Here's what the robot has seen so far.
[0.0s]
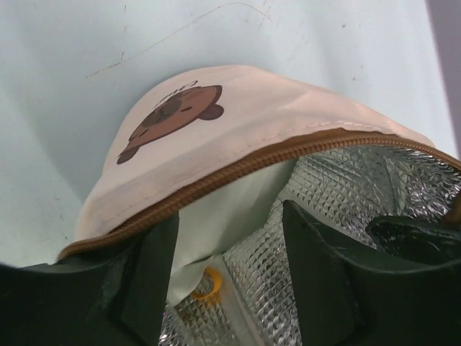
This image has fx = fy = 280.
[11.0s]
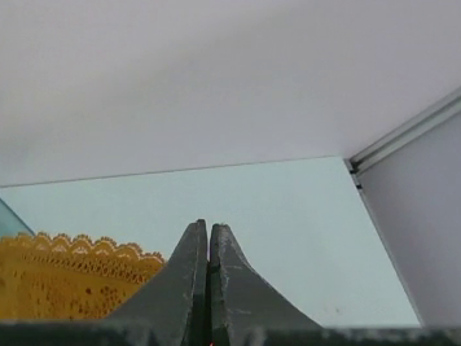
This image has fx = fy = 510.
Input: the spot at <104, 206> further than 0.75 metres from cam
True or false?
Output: false
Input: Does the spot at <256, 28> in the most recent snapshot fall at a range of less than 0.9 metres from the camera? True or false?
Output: true
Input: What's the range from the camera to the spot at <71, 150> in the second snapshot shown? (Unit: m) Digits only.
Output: 0.467
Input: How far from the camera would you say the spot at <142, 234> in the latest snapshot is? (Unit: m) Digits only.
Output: 0.570
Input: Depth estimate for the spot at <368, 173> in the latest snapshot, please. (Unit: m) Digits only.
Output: 0.932
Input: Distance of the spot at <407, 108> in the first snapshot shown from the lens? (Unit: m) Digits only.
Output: 0.354
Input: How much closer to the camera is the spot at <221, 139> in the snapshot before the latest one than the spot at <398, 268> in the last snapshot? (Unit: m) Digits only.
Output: 0.812
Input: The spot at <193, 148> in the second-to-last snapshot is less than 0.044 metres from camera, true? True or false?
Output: false
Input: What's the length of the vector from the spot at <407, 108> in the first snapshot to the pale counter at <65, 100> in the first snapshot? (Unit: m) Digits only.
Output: 0.375
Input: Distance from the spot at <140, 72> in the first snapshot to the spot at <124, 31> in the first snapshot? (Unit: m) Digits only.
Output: 0.029
